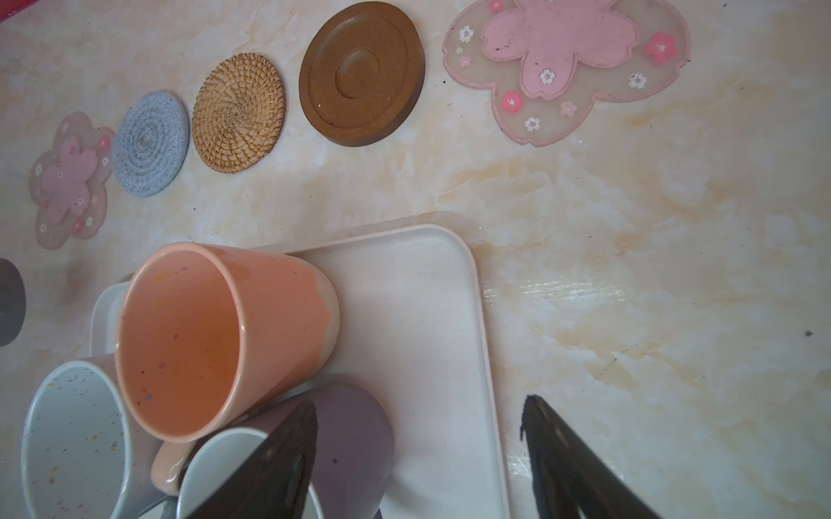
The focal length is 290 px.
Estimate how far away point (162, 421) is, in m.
0.145
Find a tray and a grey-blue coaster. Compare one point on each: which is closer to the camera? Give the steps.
Tray: at (411, 348), depth ≈ 20.4 cm
Grey-blue coaster: at (154, 132), depth ≈ 30.1 cm
Depths: 20.4 < 30.1
Closer: tray
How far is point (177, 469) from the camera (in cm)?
14.8
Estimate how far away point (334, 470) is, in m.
0.136
